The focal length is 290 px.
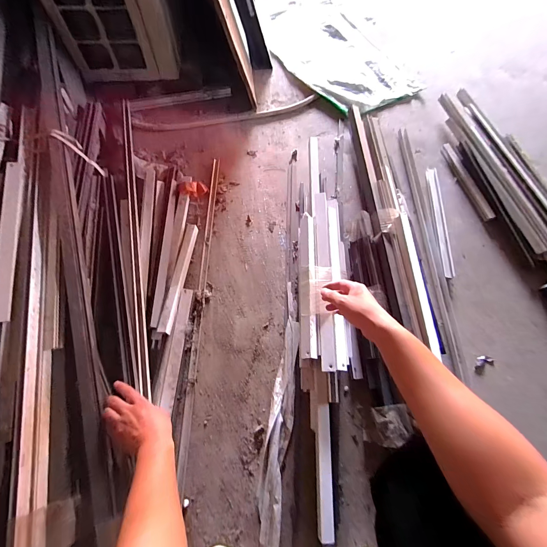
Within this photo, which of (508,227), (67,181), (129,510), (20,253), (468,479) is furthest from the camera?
(508,227)

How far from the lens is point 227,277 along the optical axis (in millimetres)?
851

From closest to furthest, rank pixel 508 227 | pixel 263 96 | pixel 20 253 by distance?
pixel 20 253 < pixel 508 227 < pixel 263 96

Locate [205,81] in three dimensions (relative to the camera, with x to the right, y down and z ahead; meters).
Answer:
(-0.269, -0.758, 1.148)

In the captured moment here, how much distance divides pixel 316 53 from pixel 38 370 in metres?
1.561

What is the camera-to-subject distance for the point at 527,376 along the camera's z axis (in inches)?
32.09

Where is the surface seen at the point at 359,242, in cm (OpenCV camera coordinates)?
(23.8, -8.7, 80.5)

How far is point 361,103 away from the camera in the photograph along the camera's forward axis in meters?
1.198

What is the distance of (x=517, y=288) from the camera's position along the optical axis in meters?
0.899

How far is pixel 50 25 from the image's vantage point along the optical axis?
2.768 ft

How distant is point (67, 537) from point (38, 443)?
0.169 metres

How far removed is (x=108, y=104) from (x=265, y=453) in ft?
4.176

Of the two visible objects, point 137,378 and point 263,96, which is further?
point 263,96

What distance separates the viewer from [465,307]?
0.850 metres

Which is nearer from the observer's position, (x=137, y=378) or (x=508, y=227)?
(x=137, y=378)

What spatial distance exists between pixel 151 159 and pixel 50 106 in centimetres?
28.8

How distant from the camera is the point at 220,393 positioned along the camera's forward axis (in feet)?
2.402

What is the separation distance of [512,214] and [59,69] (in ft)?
4.871

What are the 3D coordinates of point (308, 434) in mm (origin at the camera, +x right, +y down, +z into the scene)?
(84, 384, 693)

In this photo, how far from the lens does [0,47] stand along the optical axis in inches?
31.41

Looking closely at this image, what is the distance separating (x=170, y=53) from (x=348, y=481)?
135.7 centimetres

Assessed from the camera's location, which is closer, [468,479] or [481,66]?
[468,479]

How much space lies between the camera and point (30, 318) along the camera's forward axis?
0.597 m
